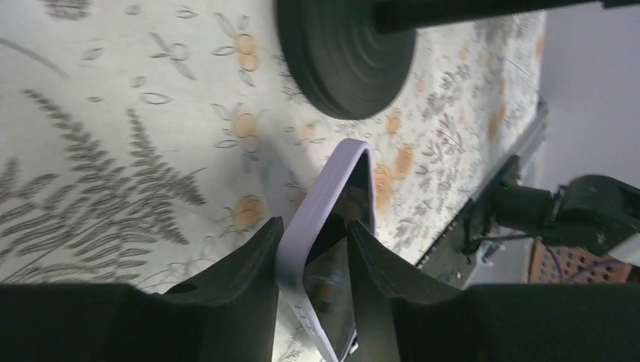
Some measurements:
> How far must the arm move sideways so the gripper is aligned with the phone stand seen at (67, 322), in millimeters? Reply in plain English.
The sideways correction needed to align the end effector with the phone stand seen at (67, 322) is 22 millimeters to the left.
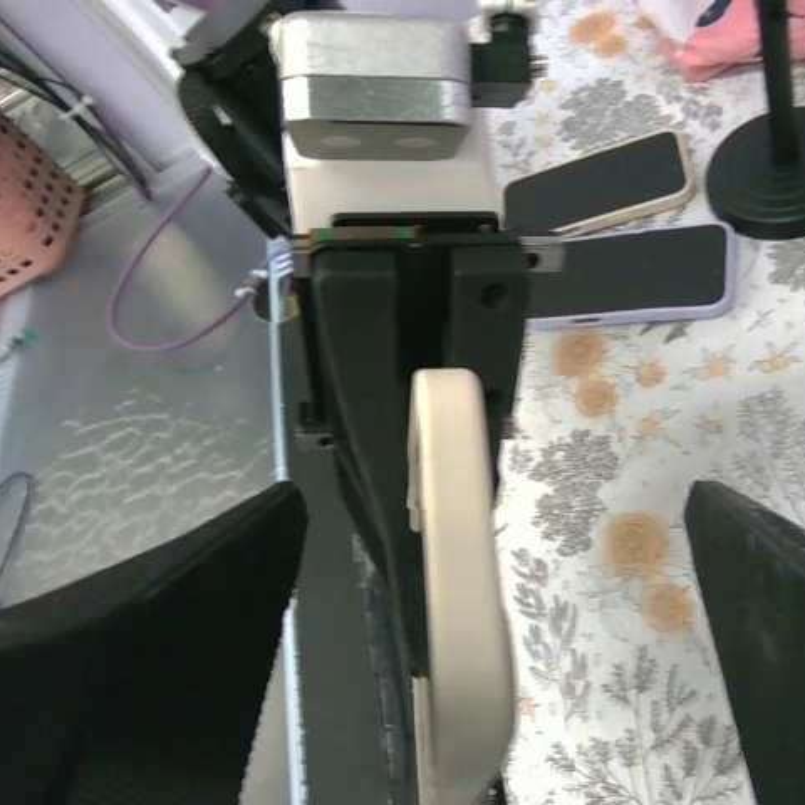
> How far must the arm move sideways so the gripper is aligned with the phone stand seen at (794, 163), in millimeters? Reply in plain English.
The sideways correction needed to align the end effector with the phone stand seen at (794, 163) is 201 millimeters to the right.
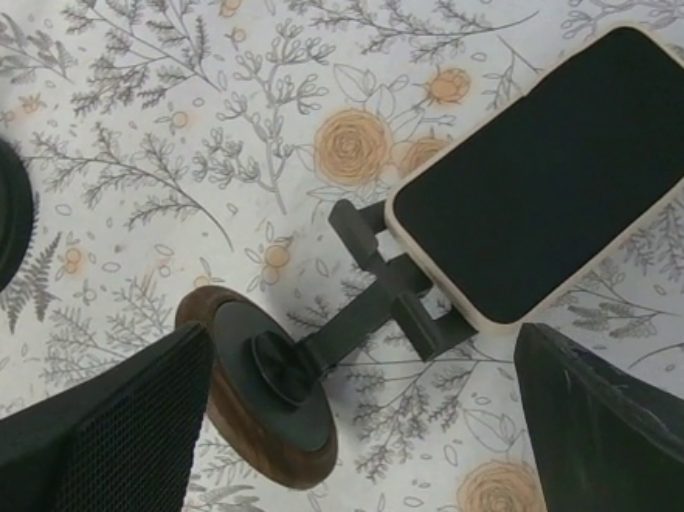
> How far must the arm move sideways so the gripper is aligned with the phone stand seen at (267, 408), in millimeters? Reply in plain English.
The sideways correction needed to align the end effector with the phone stand seen at (267, 408) is 37 millimeters to the left.
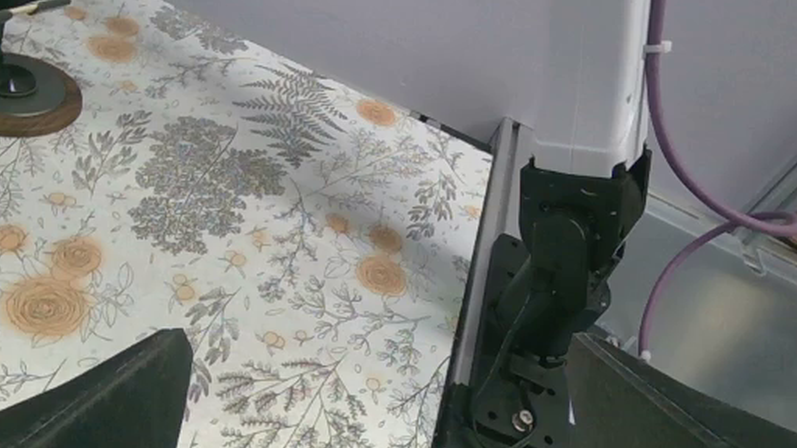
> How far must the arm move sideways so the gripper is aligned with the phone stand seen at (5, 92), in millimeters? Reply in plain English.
The sideways correction needed to align the end effector with the phone stand seen at (5, 92) is 263 millimeters to the left.
